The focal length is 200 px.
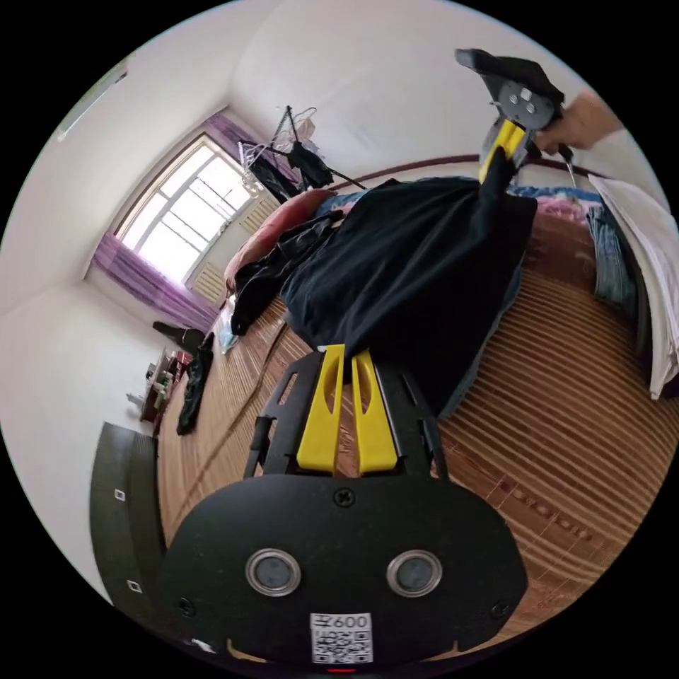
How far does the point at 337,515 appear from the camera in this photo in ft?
0.136

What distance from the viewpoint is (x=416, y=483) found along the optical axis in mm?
48

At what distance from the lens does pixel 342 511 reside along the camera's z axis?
0.042 meters

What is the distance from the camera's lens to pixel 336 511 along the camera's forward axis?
0.139 ft

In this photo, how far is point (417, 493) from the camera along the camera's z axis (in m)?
0.045

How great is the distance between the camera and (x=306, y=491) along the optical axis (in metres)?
0.047

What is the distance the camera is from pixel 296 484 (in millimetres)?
48

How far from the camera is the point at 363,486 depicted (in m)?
0.048

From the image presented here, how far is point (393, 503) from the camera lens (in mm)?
44
